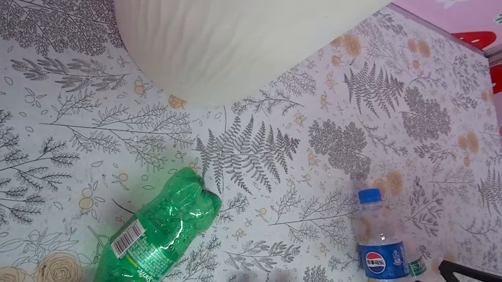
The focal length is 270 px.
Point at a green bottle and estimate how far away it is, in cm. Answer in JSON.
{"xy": [145, 249], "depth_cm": 24.2}
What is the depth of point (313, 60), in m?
0.446
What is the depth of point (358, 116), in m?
0.467
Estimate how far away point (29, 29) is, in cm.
28.8
